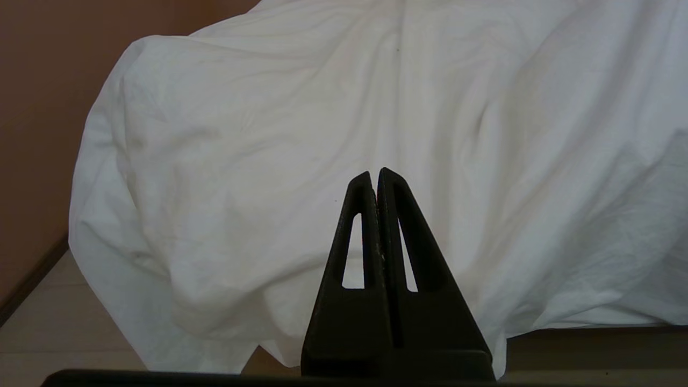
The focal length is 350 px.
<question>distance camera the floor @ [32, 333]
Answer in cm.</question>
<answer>91.7</answer>
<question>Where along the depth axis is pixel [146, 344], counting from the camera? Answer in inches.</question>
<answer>17.2</answer>
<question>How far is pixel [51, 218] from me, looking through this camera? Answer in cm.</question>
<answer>108.8</answer>
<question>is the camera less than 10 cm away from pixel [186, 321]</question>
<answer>No.</answer>
